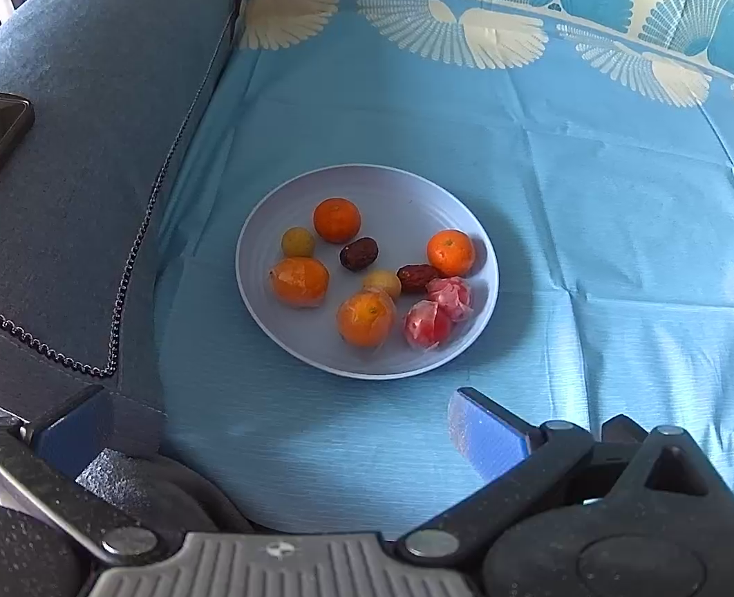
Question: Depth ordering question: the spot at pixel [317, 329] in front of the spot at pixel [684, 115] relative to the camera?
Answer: Yes

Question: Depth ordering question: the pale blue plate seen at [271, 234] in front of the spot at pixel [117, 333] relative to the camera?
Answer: No

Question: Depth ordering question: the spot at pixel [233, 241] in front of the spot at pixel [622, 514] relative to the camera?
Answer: No

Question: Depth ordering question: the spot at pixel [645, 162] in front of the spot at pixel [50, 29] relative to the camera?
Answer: No

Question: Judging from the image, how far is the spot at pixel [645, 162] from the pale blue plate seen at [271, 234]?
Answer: Approximately 17.0 inches

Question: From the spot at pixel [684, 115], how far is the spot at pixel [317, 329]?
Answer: Approximately 23.2 inches

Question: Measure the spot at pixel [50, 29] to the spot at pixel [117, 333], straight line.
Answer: Approximately 9.8 inches

